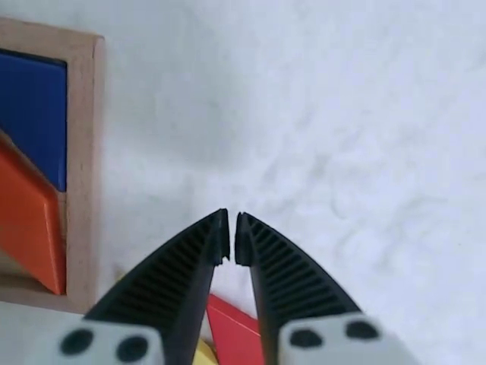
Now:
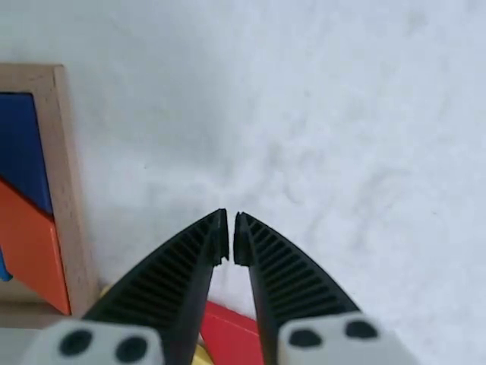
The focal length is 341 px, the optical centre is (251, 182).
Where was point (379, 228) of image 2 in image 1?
[407, 252]
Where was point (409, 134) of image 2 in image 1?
[456, 163]
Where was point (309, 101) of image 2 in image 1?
[364, 116]
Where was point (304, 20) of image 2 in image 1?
[376, 32]
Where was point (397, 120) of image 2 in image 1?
[447, 148]
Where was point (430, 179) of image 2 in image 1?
[466, 211]
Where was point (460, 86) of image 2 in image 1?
out of view
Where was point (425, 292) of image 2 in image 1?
[438, 319]
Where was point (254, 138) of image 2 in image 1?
[300, 145]
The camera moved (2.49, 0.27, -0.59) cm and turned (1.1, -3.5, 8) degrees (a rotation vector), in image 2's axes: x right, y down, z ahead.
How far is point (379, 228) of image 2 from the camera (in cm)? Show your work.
Match in image 1: (407, 252)
Lens distortion: small
Corrected for the turn = (407, 252) rotated by (-1.1, 3.5, -8) degrees = (443, 236)
Parallax in x = 443 − 379 = 64 px
Pixels from centre = 443 − 251 = 192 px
Depth = (focal length × move right − pixels from centre × move ahead) / parallax = (341 × 2.49 − 192 × (-0.59)) / 64 = (849.09 − (-113.28)) / 64 = 962.37 / 64 = 15.0 cm
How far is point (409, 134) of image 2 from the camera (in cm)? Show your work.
Match in image 1: (456, 163)
Lens distortion: small
Corrected for the turn = (456, 163) rotated by (-1.1, 3.5, -8) degrees = (481, 138)
Parallax in x = 481 − 409 = 72 px
Pixels from centre = 481 − 251 = 230 px
Depth = (focal length × move right − pixels from centre × move ahead) / parallax = (341 × 2.49 − 230 × (-0.59)) / 72 = (849.09 − (-135.7)) / 72 = 984.79 / 72 = 13.7 cm
